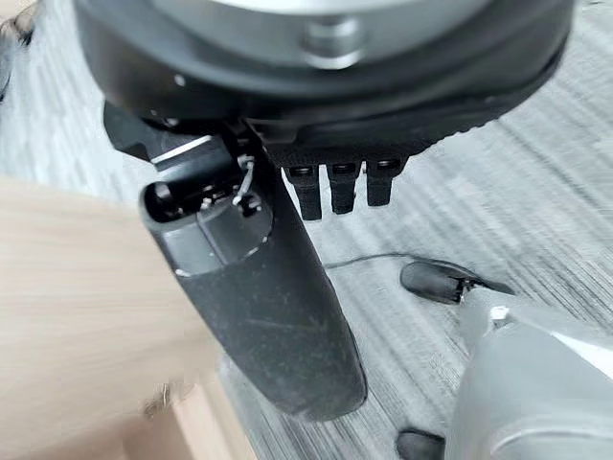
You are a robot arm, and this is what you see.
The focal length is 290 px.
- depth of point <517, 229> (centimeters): 53.1
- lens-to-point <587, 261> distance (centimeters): 49.2
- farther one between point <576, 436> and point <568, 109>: point <568, 109>
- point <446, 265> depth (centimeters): 57.0
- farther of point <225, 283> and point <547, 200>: point <547, 200>
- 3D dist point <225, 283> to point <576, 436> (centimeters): 19.0
